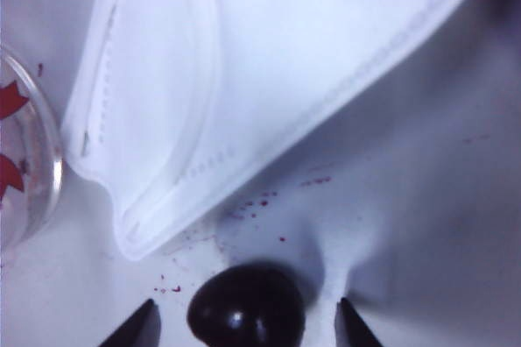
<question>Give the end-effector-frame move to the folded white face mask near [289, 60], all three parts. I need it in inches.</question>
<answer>0.4 to the right, 2.3 up, 0.3 forward</answer>
